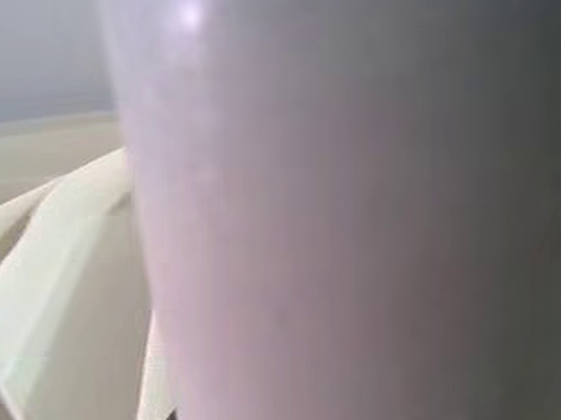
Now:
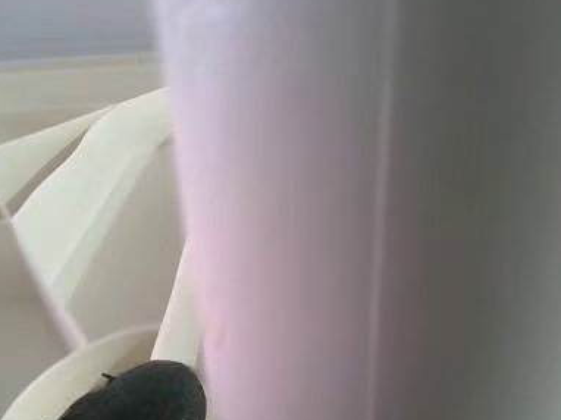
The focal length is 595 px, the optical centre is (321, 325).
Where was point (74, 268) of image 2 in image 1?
[31, 369]
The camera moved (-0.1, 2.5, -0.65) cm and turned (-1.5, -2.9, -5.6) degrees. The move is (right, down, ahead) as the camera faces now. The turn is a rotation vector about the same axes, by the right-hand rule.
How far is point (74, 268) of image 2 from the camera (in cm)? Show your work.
In image 1: (31, 369)
Lens distortion: small
Without the rotation = (31, 369) rotated by (1.5, 2.9, 5.6) degrees = (66, 326)
Shift in y = 326 − 268 = 58 px
Pixels from centre = 326 − 325 = 1 px
Depth = (focal length × move down − pixels from centre × move ahead) / shift = (595 × 2.5 − 1 × (-0.65)) / 58 = (1487.5 − (-0.65)) / 58 = 1488.15 / 58 = 25.7 cm
